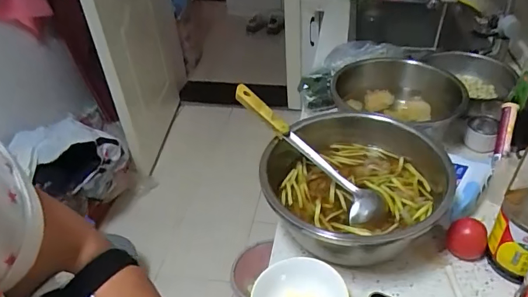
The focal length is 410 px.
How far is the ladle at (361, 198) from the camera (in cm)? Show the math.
Edge pixels: (242, 83), (368, 223)
Physical span: about 31.2 cm
Span in the image = sqrt((368 - 242)^2 + (223 - 83)^2) = 188 px
Distance = focal length * physical span / span in the image = 410 * 31.2 / 188 = 68.0 cm
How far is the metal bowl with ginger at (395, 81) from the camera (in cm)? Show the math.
Edge pixels: (333, 75), (468, 105)
Physical span: about 28.8 cm
Span in the image = sqrt((468 - 333)^2 + (105 - 75)^2) = 138 px
Distance = focal length * physical span / span in the image = 410 * 28.8 / 138 = 85.6 cm
